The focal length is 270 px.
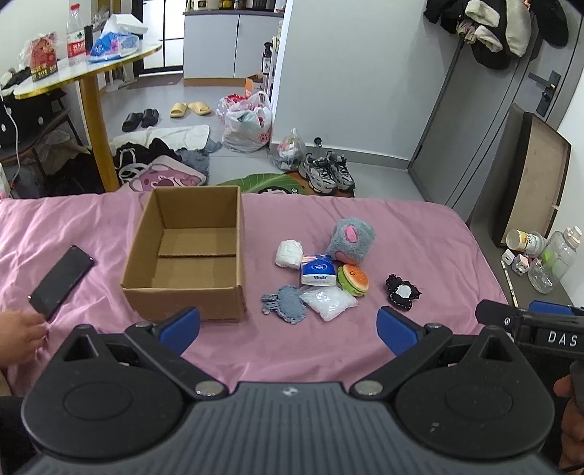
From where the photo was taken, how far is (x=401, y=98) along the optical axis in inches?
47.67

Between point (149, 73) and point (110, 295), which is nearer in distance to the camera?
point (110, 295)

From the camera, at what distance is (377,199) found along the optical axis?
1.928 ft

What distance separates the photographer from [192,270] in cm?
40.6

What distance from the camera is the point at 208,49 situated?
180.6 cm

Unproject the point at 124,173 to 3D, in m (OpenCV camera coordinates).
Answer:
(-0.765, -0.326, 1.068)

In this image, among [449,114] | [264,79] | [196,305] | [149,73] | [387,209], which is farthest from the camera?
[149,73]

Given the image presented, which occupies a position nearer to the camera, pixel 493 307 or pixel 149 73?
pixel 493 307

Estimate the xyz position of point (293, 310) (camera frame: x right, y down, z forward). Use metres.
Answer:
(0.006, 0.095, 0.379)

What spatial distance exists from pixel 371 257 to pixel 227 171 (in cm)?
101.2

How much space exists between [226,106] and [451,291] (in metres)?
1.567

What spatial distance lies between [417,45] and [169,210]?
4.436 feet

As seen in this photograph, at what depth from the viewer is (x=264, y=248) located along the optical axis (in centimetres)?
46.2

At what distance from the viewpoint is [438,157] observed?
1.274 m

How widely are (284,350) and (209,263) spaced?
0.182 meters

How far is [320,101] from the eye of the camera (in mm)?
1233

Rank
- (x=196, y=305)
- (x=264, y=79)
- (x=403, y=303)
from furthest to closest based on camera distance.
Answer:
1. (x=264, y=79)
2. (x=403, y=303)
3. (x=196, y=305)

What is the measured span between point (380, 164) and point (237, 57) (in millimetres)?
1541

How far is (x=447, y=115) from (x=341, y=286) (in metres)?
1.299

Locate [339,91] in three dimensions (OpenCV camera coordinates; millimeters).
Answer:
(252, -760, 1188)

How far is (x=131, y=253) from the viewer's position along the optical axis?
1.015 feet

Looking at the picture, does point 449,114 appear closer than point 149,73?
Yes

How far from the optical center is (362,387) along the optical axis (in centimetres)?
6.0
